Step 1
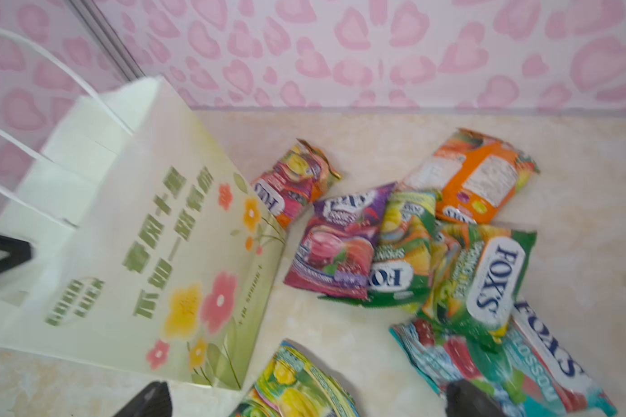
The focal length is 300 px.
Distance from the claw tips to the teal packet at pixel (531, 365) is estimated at 0.286 m.
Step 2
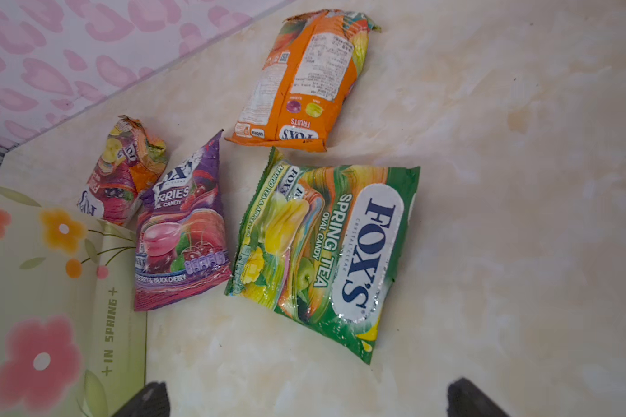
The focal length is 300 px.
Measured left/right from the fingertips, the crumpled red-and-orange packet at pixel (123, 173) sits 0.217 m left.
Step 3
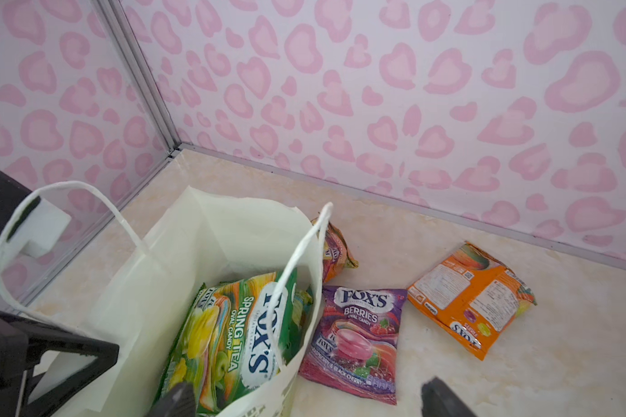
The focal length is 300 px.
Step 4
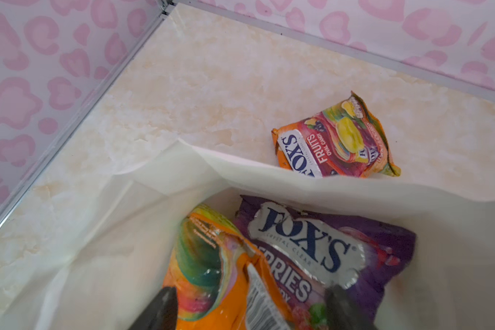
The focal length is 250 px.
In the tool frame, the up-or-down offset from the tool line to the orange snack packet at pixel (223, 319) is 0.040 m down.
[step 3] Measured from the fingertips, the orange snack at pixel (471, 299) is 0.431 m away.
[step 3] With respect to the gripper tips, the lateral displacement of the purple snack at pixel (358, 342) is 0.071 m right.
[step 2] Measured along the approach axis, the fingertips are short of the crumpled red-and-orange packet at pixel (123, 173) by 0.283 m.
